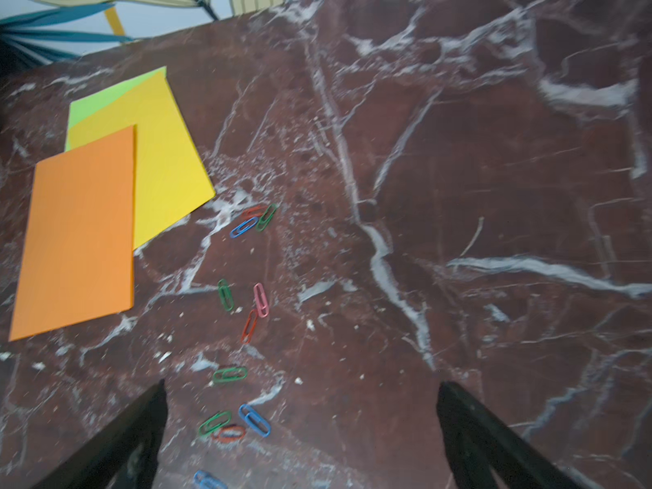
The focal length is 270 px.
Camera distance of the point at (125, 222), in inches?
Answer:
Maybe 11.1 inches.
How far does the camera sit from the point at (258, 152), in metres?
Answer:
Around 0.283 metres.
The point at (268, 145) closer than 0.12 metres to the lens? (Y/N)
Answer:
N
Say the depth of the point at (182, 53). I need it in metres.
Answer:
The point at (182, 53) sits about 0.347 metres away.
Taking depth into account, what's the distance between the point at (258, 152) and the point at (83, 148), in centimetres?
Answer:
They're about 24.4 centimetres apart.
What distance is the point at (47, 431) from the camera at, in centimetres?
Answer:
The point at (47, 431) sits about 22.9 centimetres away.
